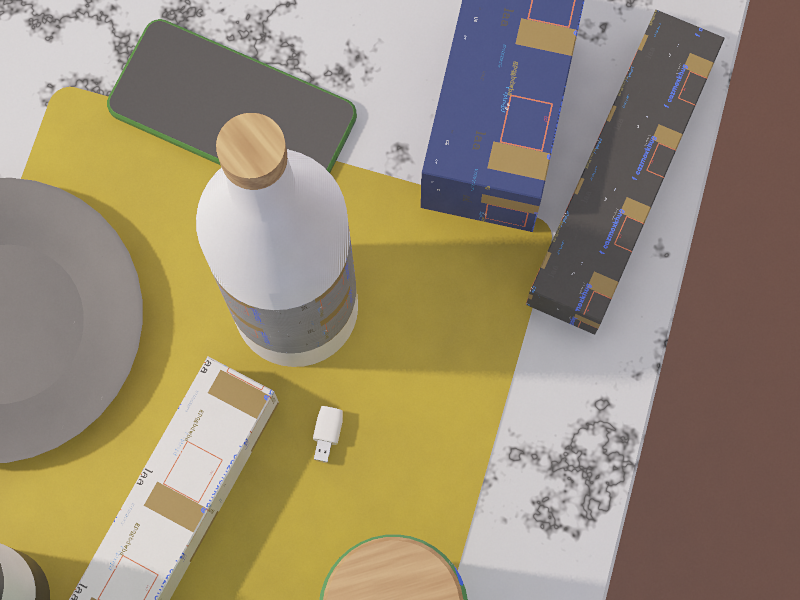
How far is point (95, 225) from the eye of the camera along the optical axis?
1.01m

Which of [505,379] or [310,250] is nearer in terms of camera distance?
[310,250]

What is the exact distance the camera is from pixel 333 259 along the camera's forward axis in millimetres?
829

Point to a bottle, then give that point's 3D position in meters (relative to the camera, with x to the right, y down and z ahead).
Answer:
[278, 245], at (-0.058, -0.026, 0.796)

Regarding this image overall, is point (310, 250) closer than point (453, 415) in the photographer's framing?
Yes

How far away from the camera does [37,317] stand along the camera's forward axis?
3.314ft

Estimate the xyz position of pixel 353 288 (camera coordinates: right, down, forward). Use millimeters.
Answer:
(-26, -7, 945)

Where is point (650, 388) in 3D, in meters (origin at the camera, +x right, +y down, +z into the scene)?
(0.151, 0.053, 1.003)

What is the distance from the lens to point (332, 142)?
1.03m

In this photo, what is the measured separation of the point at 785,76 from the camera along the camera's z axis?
1.93 metres

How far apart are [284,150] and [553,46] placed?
11.97 inches

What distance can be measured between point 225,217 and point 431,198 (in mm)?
234

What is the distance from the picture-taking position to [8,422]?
98.9 centimetres

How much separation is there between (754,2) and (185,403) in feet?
3.94

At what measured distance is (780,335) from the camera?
1.86 metres

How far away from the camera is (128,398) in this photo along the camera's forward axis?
1.00 metres

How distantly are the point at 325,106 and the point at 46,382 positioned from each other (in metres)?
0.24
